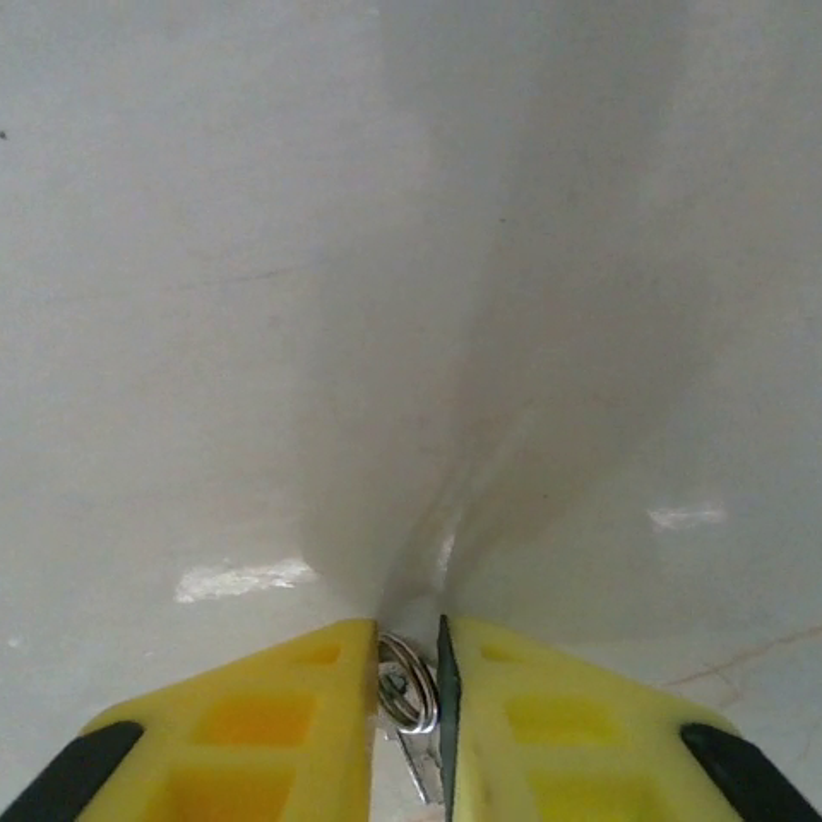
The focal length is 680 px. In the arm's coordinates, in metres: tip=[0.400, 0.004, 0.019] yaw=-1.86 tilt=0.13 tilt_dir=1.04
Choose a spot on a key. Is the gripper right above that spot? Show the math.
Key: at (403, 687)
Spot straight below the gripper: (414, 637)
Offset right in the image ≈ -0.001 m
Offset up in the image ≈ -0.010 m
Image right, in the arm's axes = (cos(yaw), sin(yaw)) = (cos(-1.86), sin(-1.86)) = (-0.285, -0.958)
Image up, in the arm's axes = (-sin(yaw), cos(yaw)) = (0.958, -0.285)
Move = offset right * image right + offset up * image up = -0.001 * (-0.285, -0.958) + (-0.010) * (0.958, -0.285) = (-0.009, 0.004) m
Target = tip + move = (0.400, 0.004) + (-0.009, 0.004) = (0.391, 0.008) m
Length of the move = sqrt((-0.009)^2 + 0.004^2) = 0.010 m
Lined up (within 0.02 m)? 0.010 < 0.02, so yes
